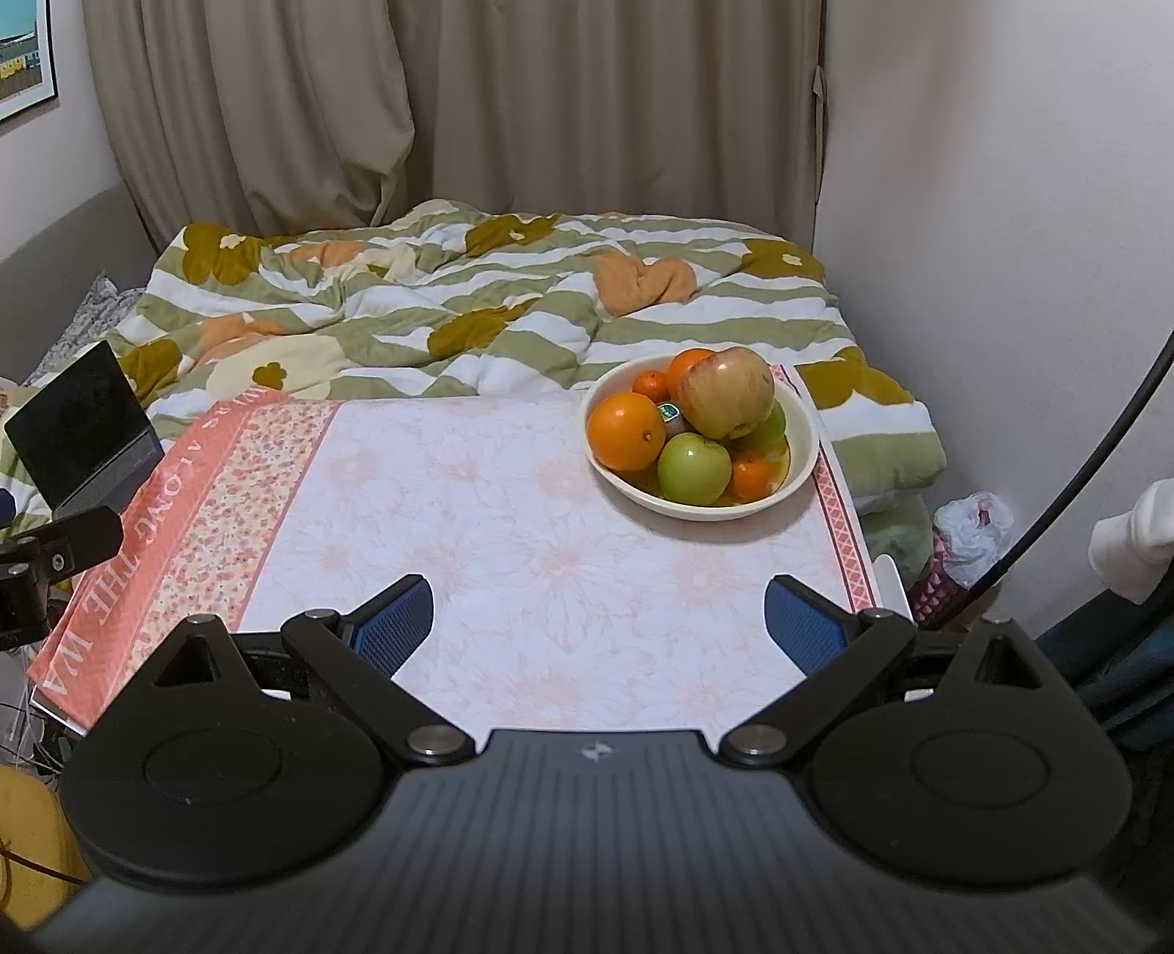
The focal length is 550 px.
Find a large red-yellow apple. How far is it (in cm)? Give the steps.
Pixel: (727, 393)
Opposite edges: (691, 424), (766, 363)
Size in the image = sqrt((766 - 691)^2 + (424 - 363)^2) = 97 px
True size: about 7.1 cm
Distance from the camera = focal length * true size / size in the image = 550 * 7.1 / 97 = 40.3 cm
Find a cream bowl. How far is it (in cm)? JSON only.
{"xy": [800, 470], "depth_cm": 41.1}
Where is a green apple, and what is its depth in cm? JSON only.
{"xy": [694, 467], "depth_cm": 38.8}
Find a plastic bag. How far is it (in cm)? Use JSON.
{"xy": [969, 529], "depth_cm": 70.6}
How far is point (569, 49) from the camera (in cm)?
115.6
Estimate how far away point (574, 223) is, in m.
1.274
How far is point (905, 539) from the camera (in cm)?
67.2
